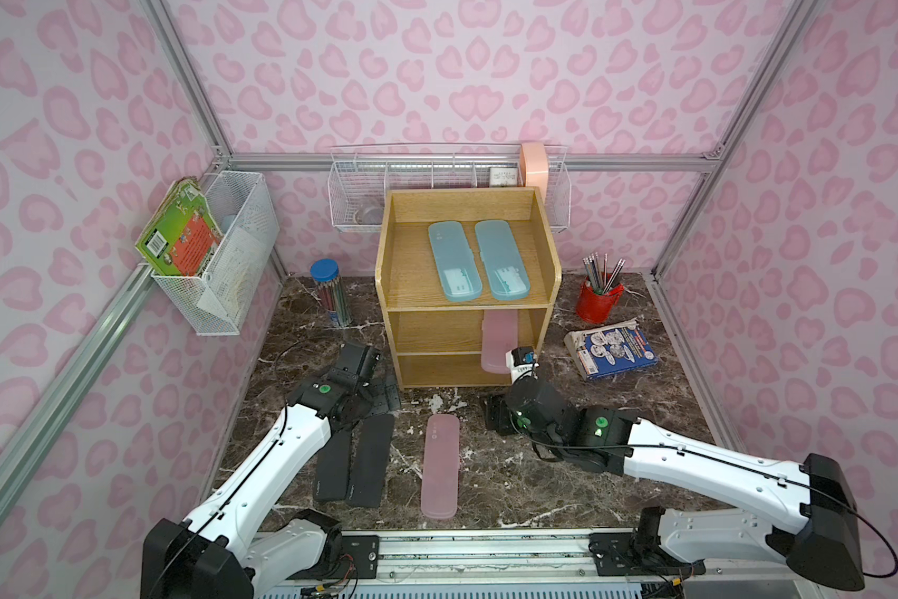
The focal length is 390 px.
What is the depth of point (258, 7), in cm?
75.2
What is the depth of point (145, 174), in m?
0.735
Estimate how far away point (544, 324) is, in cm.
78.1
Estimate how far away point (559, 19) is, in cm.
77.8
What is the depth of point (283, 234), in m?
1.165
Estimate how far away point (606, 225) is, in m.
1.145
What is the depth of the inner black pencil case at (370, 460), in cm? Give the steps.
Physical size: about 9.3 cm
Edges: (349, 459), (391, 462)
Size in pixels = sqrt((391 - 349)^2 + (462 - 459)^2) = 42 px
Depth = focal length * physical size / size in pixels = 390 * 9.3 / 42 = 86.4 cm
